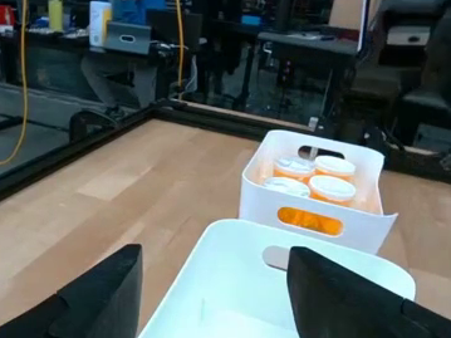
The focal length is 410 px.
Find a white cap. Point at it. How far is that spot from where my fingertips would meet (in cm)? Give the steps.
Where the fingertips would meet: at (218, 267), depth ≈ 11.0 cm
White cap: at (329, 186), depth ≈ 40.9 cm
Forward = object depth - fingertip depth = 40.9 - 11.0 = 29.9 cm
Right of the fingertips ≈ 14.0 cm
Down from the fingertips ≈ -2.8 cm
Straight-line distance = √(forward² + right² + down²) = √(29.9² + 14.0² + (-2.8)²) = 33.1 cm
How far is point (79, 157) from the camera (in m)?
0.59
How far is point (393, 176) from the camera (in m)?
0.67
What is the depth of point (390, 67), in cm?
26.8
